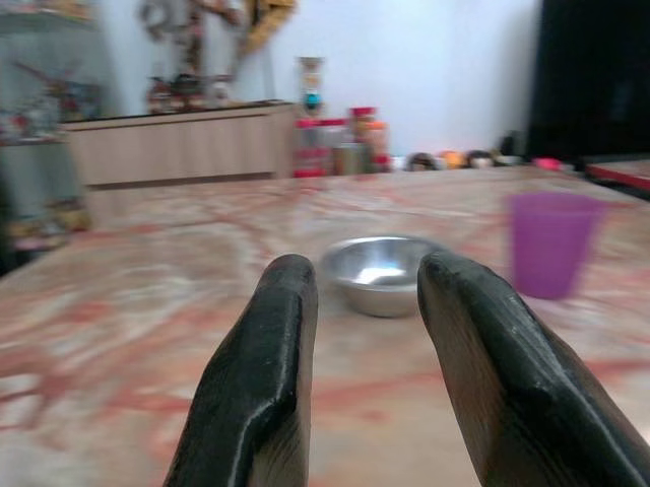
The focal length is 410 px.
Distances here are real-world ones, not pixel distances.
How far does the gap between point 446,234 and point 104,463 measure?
44.0cm

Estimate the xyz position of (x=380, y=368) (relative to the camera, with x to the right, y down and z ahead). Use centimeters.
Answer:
(3.8, 8.9, 27.9)

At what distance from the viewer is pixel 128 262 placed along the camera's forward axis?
513 millimetres

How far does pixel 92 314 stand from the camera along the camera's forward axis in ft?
1.274

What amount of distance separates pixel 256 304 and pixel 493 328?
0.041 metres

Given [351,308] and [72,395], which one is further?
[351,308]

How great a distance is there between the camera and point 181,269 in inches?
18.86

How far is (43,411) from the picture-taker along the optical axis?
26.4 cm

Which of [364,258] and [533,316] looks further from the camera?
[364,258]

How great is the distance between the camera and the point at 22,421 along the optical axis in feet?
0.838

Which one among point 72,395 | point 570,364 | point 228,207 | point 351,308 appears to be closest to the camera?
point 570,364

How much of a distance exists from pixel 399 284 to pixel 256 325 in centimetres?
33.5

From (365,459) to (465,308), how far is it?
171 mm

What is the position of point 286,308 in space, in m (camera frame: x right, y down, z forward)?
(-0.007, 0.012, 0.072)

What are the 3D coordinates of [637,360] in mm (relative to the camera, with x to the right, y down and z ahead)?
(211, 83, 275)

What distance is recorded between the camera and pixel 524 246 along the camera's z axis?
354 millimetres

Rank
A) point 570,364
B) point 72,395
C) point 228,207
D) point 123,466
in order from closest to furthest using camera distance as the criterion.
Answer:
1. point 570,364
2. point 123,466
3. point 72,395
4. point 228,207

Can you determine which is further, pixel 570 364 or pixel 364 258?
pixel 364 258

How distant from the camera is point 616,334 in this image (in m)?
0.305

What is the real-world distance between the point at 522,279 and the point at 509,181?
0.527m

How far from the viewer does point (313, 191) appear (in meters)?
0.842

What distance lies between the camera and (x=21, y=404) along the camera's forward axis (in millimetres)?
271
